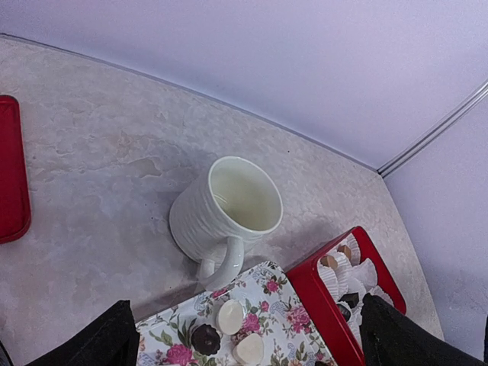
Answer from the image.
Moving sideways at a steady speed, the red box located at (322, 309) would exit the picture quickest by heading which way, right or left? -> right
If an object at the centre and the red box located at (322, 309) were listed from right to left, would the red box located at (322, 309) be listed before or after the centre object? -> before
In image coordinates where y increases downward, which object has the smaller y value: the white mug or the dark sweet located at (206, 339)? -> the white mug
